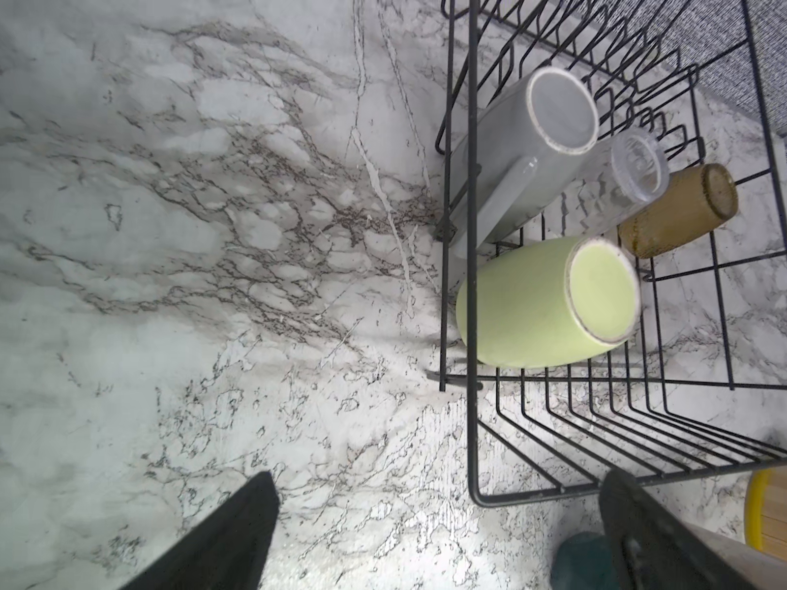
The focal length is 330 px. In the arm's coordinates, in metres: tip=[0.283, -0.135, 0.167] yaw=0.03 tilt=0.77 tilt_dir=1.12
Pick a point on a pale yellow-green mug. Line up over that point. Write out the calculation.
Pale yellow-green mug: pixel (558, 291)
Spot straight below the gripper: (343, 417)
Error right in the picture ~ 0.089 m
Error up in the picture ~ 0.068 m
Picture right, in the arm's axes = (cos(yaw), sin(yaw)) = (cos(0.03), sin(0.03)) = (1.000, 0.030)
Picture up, in the arm's axes = (-sin(yaw), cos(yaw)) = (-0.030, 1.000)
Move = error right * picture right + error up * picture up = 0.089 * (1.000, 0.030) + 0.068 * (-0.030, 1.000) = (0.087, 0.071) m
New position = tip + move = (0.283, -0.135) + (0.087, 0.071) = (0.370, -0.064) m
Length of the move = sqrt(0.087**2 + 0.071**2) = 0.112 m
Already lined up (within 0.02 m)? 0.112 >= 0.02, so no
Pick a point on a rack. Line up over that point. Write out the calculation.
Rack: pixel (558, 423)
Spot straight below the gripper: (343, 417)
Error right in the picture ~ 0.198 m
Error up in the picture ~ -0.016 m
Picture right, in the arm's axes = (cos(yaw), sin(yaw)) = (cos(0.03), sin(0.03)) = (1.000, 0.030)
Picture up, in the arm's axes = (-sin(yaw), cos(yaw)) = (-0.030, 1.000)
Move = error right * picture right + error up * picture up = 0.198 * (1.000, 0.030) + (-0.016) * (-0.030, 1.000) = (0.198, -0.010) m
New position = tip + move = (0.283, -0.135) + (0.198, -0.010) = (0.481, -0.145) m
Length of the move = sqrt(0.198**2 + (-0.010)**2) = 0.198 m
Already lined up (within 0.02 m)? 0.198 >= 0.02, so no
